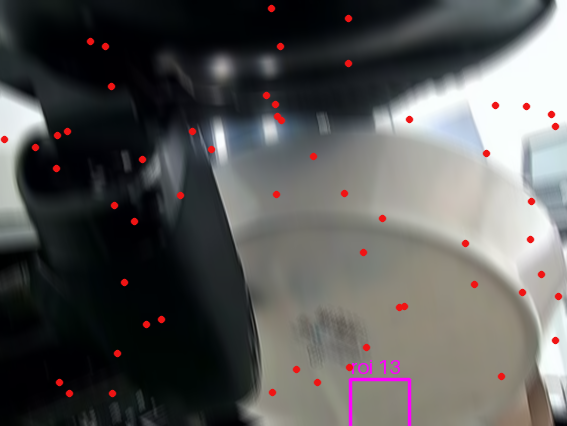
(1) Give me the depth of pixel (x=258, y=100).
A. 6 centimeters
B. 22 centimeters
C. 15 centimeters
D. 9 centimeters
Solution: A
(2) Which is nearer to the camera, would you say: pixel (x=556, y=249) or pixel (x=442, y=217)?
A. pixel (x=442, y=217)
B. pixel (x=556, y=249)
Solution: A
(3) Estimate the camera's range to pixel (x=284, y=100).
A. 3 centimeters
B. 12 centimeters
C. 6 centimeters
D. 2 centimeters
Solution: C
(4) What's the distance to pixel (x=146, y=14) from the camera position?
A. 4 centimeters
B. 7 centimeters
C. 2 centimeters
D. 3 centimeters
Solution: A
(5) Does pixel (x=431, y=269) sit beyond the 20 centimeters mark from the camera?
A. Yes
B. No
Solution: B
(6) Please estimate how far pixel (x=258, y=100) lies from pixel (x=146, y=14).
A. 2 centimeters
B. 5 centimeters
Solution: A
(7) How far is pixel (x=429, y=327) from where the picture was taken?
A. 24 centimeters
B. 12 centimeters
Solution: B
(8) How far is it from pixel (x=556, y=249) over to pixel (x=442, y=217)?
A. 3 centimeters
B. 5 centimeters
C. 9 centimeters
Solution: B
